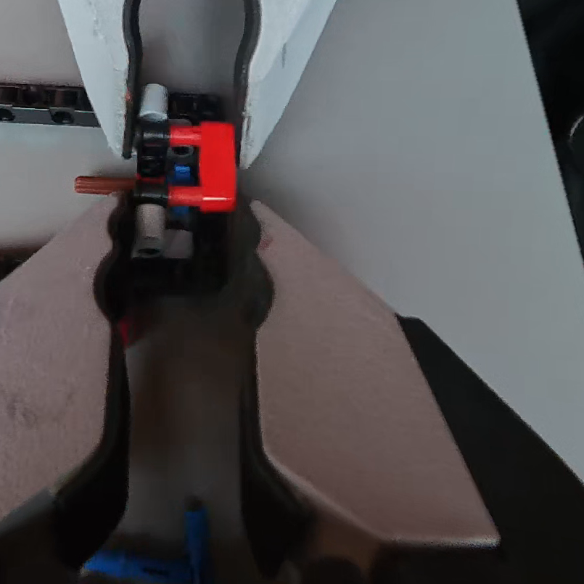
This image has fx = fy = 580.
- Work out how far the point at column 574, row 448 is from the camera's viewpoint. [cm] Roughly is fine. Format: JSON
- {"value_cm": 18}
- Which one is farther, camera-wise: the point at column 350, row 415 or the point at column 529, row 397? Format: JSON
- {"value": "point at column 529, row 397"}
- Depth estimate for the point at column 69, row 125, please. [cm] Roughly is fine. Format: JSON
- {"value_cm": 15}
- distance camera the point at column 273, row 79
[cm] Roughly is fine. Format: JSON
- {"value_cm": 13}
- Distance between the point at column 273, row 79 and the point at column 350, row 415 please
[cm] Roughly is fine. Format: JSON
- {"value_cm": 8}
